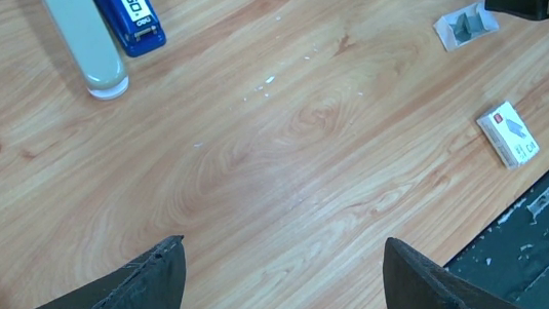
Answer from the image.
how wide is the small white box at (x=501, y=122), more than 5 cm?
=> no
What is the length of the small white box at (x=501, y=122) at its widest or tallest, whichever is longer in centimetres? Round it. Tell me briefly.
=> Measured end to end, the small white box at (x=501, y=122) is approximately 5 cm.
